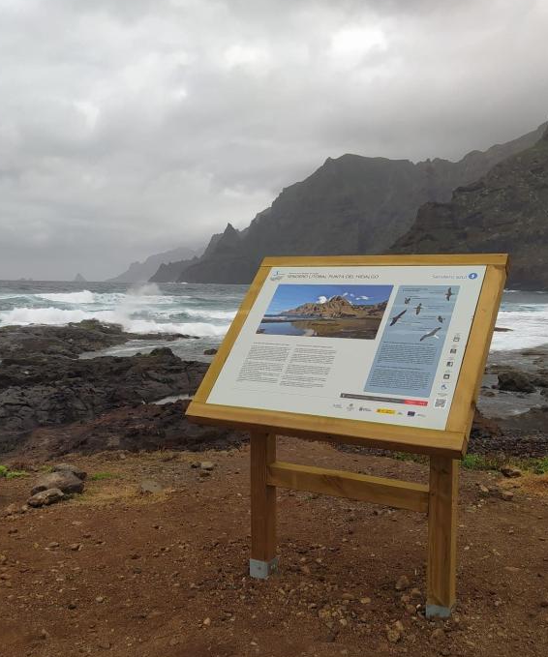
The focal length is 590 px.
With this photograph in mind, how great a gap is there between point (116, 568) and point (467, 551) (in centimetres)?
238

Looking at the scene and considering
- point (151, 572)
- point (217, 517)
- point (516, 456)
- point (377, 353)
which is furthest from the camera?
point (516, 456)

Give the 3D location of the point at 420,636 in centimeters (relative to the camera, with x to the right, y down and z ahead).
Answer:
(76, 159, 305)

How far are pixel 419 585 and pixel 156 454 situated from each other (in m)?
4.52

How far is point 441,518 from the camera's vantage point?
304 centimetres

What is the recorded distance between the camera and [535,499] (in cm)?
522

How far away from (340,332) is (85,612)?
214 centimetres

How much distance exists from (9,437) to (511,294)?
7207 centimetres

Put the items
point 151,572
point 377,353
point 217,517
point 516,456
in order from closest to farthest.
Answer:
point 377,353 → point 151,572 → point 217,517 → point 516,456

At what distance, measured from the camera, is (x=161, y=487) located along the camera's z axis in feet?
18.7

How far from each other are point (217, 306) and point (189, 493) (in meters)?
46.0

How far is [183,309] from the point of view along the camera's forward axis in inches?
1799

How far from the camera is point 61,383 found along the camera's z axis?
41.8 ft

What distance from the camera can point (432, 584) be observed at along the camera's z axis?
10.4ft

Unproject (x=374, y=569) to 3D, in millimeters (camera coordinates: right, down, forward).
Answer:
(649, 1562, 3829)

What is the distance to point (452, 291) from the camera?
319cm

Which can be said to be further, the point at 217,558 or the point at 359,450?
the point at 359,450

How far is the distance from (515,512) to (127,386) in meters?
9.59

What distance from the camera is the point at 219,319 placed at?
3771 cm

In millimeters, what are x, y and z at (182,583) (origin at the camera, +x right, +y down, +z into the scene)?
(-566, 1581, 3660)

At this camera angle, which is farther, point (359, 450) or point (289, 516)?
point (359, 450)

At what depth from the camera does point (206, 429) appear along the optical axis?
29.3ft

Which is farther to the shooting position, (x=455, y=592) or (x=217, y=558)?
(x=217, y=558)
